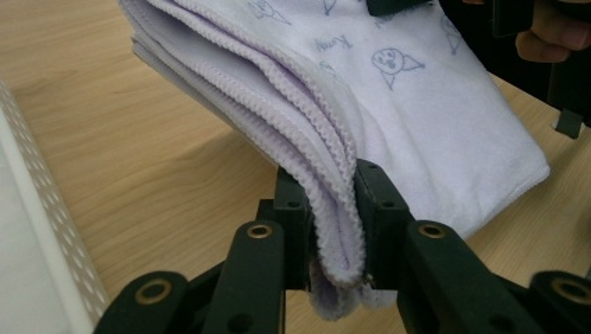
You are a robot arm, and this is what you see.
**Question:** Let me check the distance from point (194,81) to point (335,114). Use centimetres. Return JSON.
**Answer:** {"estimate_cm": 5.2}

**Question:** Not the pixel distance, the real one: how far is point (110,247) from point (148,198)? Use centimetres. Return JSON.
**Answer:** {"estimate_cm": 3.9}

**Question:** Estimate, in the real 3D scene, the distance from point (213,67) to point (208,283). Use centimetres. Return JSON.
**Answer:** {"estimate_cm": 7.0}

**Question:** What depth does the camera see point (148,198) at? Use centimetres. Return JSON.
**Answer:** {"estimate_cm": 21.4}

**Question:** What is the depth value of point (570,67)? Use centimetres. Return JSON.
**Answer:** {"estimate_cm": 19.8}

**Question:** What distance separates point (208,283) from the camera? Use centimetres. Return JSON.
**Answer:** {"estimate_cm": 6.7}

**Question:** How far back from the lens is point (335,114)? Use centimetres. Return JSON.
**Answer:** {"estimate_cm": 10.1}

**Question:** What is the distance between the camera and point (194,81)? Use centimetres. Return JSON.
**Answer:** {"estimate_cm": 10.8}

